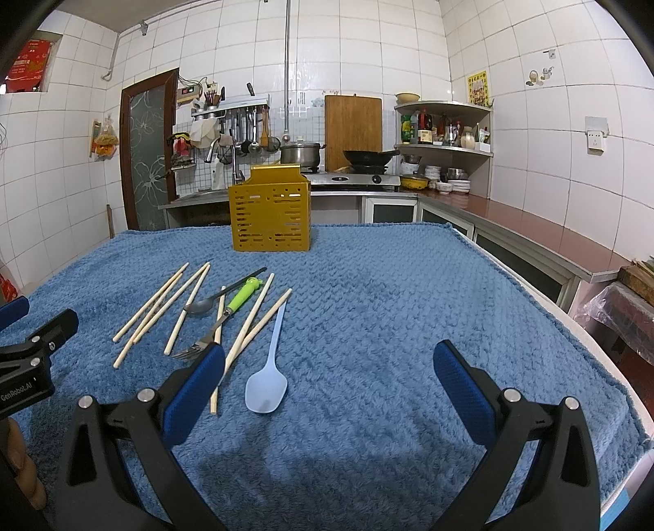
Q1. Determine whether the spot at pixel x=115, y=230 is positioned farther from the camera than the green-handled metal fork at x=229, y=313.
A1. yes

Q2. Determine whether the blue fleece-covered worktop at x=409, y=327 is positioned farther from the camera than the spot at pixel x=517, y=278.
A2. no

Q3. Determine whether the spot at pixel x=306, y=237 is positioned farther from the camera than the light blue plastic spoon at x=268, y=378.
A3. yes

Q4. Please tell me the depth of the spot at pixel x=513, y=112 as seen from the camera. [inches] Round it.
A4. 38 in

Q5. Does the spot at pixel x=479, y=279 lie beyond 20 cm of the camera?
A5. yes

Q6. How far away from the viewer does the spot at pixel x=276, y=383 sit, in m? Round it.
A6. 0.19 m

